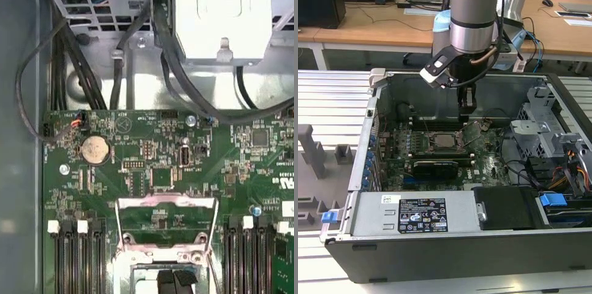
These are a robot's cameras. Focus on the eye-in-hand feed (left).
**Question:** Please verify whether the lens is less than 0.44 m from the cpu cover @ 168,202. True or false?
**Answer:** True

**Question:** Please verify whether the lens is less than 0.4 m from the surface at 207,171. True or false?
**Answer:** True

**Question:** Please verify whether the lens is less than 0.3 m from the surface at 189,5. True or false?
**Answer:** True

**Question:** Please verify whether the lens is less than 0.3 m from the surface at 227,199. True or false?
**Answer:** True

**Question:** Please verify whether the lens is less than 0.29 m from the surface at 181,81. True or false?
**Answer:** True

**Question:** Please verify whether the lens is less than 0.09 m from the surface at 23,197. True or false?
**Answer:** False

